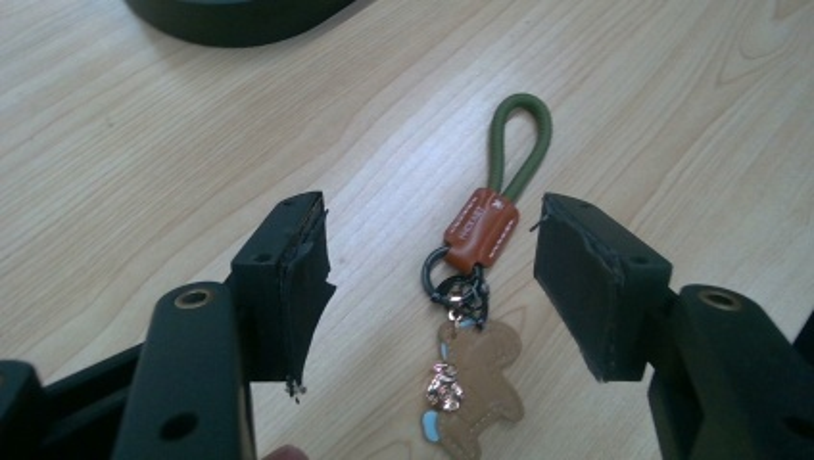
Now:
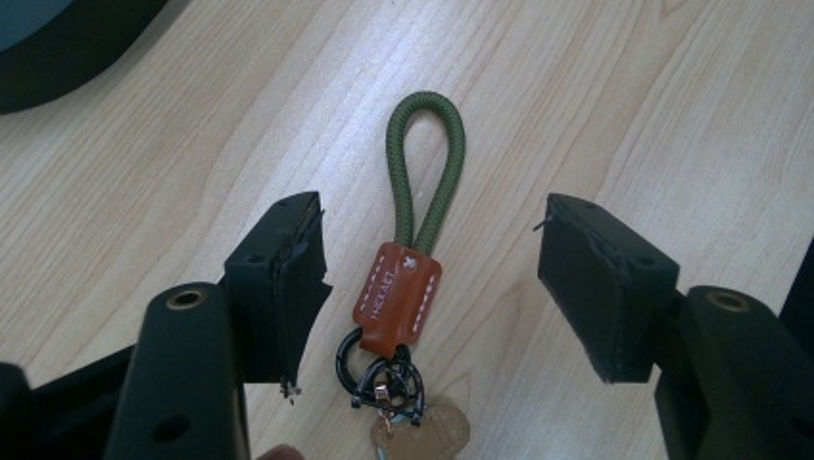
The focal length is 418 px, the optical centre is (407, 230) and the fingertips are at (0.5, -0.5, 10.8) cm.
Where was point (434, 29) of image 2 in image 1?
[539, 58]
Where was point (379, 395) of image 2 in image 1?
[451, 302]
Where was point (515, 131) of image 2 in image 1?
[589, 139]
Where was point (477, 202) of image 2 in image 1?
[553, 181]
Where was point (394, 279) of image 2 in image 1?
[483, 213]
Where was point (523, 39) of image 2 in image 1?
[605, 78]
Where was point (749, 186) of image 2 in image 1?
[780, 223]
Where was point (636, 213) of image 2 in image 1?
[680, 221]
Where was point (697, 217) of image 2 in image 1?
[732, 235]
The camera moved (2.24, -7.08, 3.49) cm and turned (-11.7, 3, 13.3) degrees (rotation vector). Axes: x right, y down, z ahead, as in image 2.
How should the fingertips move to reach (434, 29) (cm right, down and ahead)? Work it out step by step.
Same point in image 1: (539, 58)
Lens distortion: small
Without the rotation = (539, 58) rotated by (11.7, -3, -13.3) degrees = (472, -76)
Shift in y = -76 - 29 = -105 px
Pixels from centre = -76 - 230 = -306 px
Depth = (focal length * move down - pixels from centre * move ahead) / shift = (418 * (-7.08) - (-306) * 3.49) / (-105) = (-2959.44 - (-1067.94)) / (-105) = -1891.5 / (-105) = 18.0 cm
Right of the camera = (x - centre x) * depth / focal length = (434 - 407) * 18.0 / 418 = 1.2 cm
Down from the camera = (y - centre y) * depth / focal length = (29 - 230) * 18.0 / 418 = -8.7 cm
Offset = (right, down, depth) - fingertips = (1.2, -8.7, 18.0) - (0.5, -0.5, 10.8) = (0.7, -8.2, 7.2) cm
Between the fingers? no
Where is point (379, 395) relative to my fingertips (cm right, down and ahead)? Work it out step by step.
Same point in image 1: (451, 302)
Lens distortion: small
Without the rotation = (451, 302) rotated by (11.7, -3, -13.3) degrees = (434, 207)
Shift in y = 207 - 395 = -188 px
Pixels from centre = 207 - 230 = -23 px
Depth = (focal length * move down - pixels from centre * move ahead) / shift = (418 * (-7.08) - (-23) * 3.49) / (-188) = (-2959.44 - (-80.27)) / (-188) = -2879.17 / (-188) = 15.3 cm
Right of the camera = (x - centre x) * depth / focal length = (379 - 407) * 15.3 / 418 = -1.0 cm
Down from the camera = (y - centre y) * depth / focal length = (395 - 230) * 15.3 / 418 = 6.0 cm
Offset = (right, down, depth) - fingertips = (-1.0, 6.0, 15.3) - (0.5, -0.5, 10.8) = (-1.5, 6.5, 4.5) cm
Between the fingers? no
